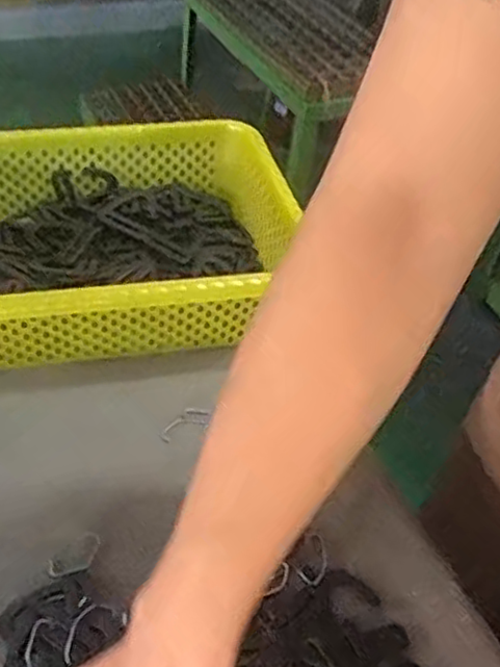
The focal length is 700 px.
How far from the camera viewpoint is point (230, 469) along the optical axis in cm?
28.3

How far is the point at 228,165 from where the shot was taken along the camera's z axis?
0.72 m

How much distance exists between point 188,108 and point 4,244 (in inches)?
50.37

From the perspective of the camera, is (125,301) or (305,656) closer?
(305,656)

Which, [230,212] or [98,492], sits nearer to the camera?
[98,492]

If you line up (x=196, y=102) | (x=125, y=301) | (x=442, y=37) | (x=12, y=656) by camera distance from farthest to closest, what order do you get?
1. (x=196, y=102)
2. (x=125, y=301)
3. (x=12, y=656)
4. (x=442, y=37)

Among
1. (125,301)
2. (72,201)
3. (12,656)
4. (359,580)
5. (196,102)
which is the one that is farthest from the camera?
(196,102)

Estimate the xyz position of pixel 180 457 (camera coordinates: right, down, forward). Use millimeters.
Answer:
(-51, 90, 504)

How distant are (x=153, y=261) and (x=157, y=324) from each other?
0.10 m

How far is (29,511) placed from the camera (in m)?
0.46

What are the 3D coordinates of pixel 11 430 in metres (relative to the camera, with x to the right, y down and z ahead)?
(-0.177, 0.072, 0.506)

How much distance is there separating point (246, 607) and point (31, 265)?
0.42 m

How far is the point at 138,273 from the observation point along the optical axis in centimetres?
61.9

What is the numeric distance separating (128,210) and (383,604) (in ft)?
1.39

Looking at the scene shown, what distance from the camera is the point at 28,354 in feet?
1.77

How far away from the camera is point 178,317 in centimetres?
55.1

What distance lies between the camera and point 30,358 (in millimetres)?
544

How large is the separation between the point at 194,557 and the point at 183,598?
1.6 cm

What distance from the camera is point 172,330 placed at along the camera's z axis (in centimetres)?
56.1

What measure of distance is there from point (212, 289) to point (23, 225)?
0.24 meters

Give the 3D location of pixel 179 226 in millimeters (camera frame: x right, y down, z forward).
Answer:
(-69, -102, 677)

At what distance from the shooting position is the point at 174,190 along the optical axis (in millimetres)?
707

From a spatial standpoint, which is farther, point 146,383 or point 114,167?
point 114,167
